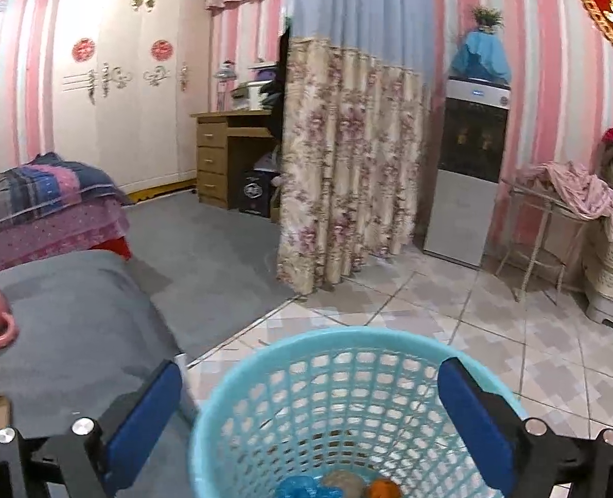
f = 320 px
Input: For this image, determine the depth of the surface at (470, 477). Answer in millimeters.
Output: 207 millimeters
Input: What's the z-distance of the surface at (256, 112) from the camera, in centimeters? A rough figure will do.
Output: 190 centimeters
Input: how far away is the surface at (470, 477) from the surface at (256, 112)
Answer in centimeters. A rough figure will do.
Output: 207 centimeters
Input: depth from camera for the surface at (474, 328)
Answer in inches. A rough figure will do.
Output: 44 inches
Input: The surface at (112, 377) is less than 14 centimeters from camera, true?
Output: No
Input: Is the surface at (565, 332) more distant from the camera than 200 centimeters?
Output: No
